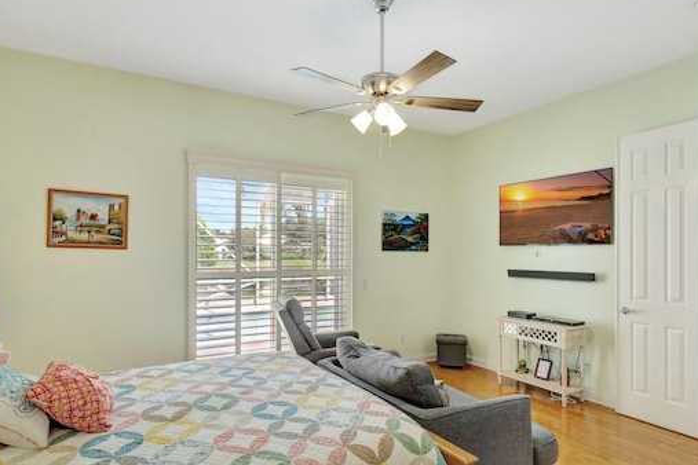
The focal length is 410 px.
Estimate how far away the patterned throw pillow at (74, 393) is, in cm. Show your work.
Edges: (43, 372), (112, 426)
Actual size ≈ 34.1 cm
Size in the image = √((112 - 43)² + (426 - 372)²) = 88 px
Distance = focal length · actual size / size in the image = 410 · 34.1 / 88 = 158.9 cm
